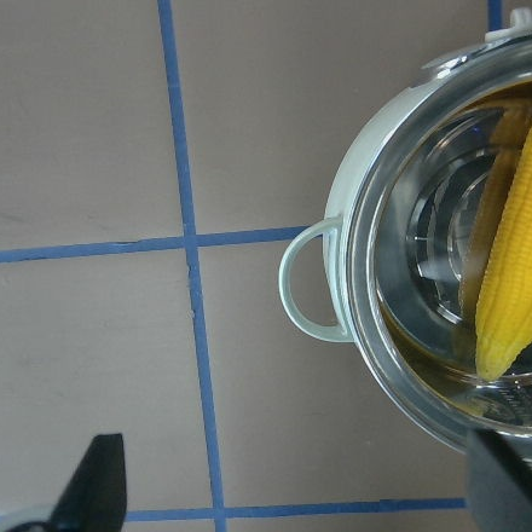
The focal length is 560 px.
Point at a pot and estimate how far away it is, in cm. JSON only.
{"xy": [441, 174], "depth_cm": 38.3}
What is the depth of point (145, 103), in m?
0.43
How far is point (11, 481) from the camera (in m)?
0.49
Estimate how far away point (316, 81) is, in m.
0.42
